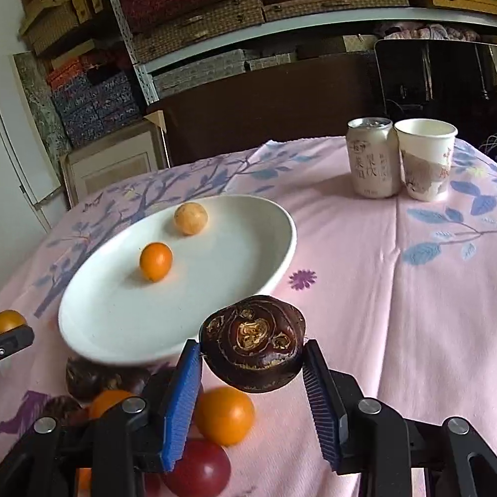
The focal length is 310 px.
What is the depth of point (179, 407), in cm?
8.1
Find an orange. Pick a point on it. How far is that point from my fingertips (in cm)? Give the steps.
Where the fingertips would meet: at (256, 355), depth ≈ 12.9 cm
Orange: at (155, 258), depth ≈ 30.7 cm
Forward = object depth − fingertip depth = 30.7 − 12.9 = 17.8 cm
Right of the fingertips ≈ -10.3 cm
Down from the fingertips ≈ -5.0 cm
Distance = √(forward² + right² + down²) = √(17.8² + (-10.3)² + (-5.0)²) = 21.2 cm
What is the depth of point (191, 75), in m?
1.045
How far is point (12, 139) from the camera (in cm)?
103.3
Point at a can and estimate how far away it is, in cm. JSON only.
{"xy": [371, 139], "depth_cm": 30.0}
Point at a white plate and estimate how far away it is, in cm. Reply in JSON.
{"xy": [116, 316], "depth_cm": 28.9}
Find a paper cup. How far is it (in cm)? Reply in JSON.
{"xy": [426, 141], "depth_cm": 25.9}
